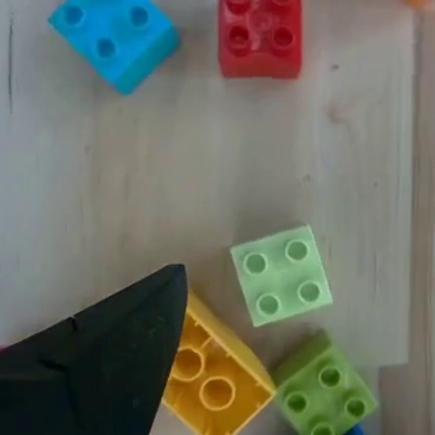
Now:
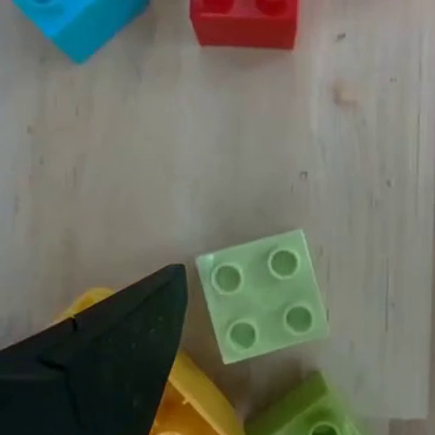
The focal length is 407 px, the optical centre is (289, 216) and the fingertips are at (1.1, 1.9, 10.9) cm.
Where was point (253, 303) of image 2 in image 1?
[275, 281]
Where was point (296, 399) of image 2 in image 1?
[307, 351]
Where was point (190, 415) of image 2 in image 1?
[231, 364]
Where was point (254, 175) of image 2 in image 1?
[268, 180]
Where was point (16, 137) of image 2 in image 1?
[78, 154]
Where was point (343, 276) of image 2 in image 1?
[341, 258]
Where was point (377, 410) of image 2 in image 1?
[369, 359]
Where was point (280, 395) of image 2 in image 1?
[294, 349]
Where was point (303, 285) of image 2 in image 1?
[312, 267]
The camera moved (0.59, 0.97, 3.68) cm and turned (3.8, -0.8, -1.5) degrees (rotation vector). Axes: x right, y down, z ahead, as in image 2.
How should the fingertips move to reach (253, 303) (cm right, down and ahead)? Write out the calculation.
Match in image 1: (275, 281)
Lens distortion: small
Without the rotation = (275, 281) rotated by (-3.8, 0.8, 1.5) degrees = (278, 309)
Shift in x = 278 - 253 = 25 px
Pixels from centre = 278 - 289 = -11 px
Depth = (focal length × move right - pixels from centre × move ahead) / shift = (407 × 0.59 - (-11) × 3.68) / 25 = (240.13 - (-40.48)) / 25 = 280.61 / 25 = 11.2 cm
Right of the camera = (x - centre x) × depth / focal length = (253 - 289) × 11.2 / 407 = -1.0 cm
Down from the camera = (y - centre y) × depth / focal length = (303 - 216) × 11.2 / 407 = 2.4 cm
From the fingertips = (right, down, depth) - fingertips = (-1.0, 2.4, 11.2) - (1.1, 1.9, 10.9) = (-2.1, 0.5, 0.3) cm
If I closed now, would that point be between the fingertips? maybe
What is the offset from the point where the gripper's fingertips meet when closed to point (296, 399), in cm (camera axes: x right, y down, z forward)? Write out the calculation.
Match in image 1: (307, 351)
Lens distortion: small
Without the rotation = (307, 351) rotated by (-3.8, 0.8, 1.5) degrees = (309, 382)
Shift in y = 382 - 399 = -17 px
Pixels from centre = 382 - 216 = 166 px
Depth = (focal length × move down - pixels from centre × move ahead) / shift = (407 × 0.97 - 166 × 3.68) / (-17) = (394.79 - 610.88) / (-17) = -216.09 / (-17) = 12.7 cm
Right of the camera = (x - centre x) × depth / focal length = (296 - 289) × 12.7 / 407 = 0.2 cm
Down from the camera = (y - centre y) × depth / focal length = (399 - 216) × 12.7 / 407 = 5.7 cm
From the fingertips = (right, down, depth) - fingertips = (0.2, 5.7, 12.7) - (1.1, 1.9, 10.9) = (-0.9, 3.8, 1.8) cm
If I closed now, would that point be between the fingertips? no
